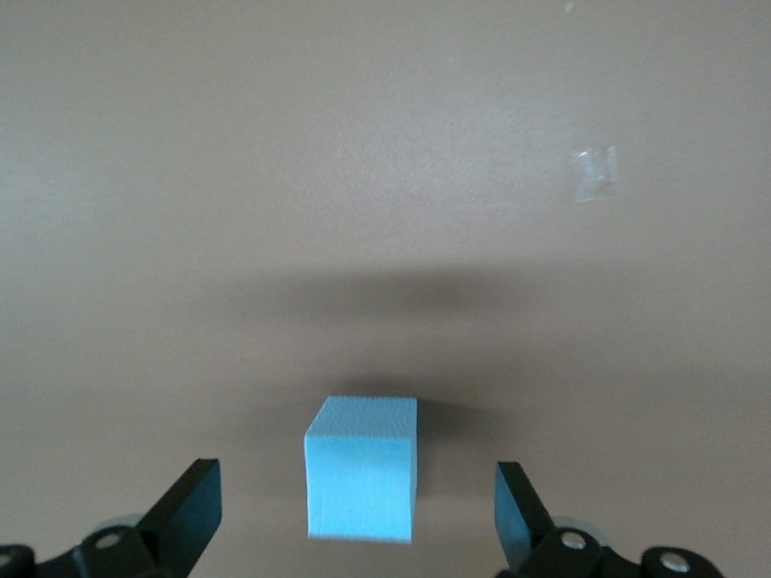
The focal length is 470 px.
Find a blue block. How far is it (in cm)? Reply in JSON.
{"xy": [359, 438], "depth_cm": 24.6}
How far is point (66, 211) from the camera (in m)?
0.30
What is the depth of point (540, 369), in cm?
29.2
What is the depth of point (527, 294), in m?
0.28
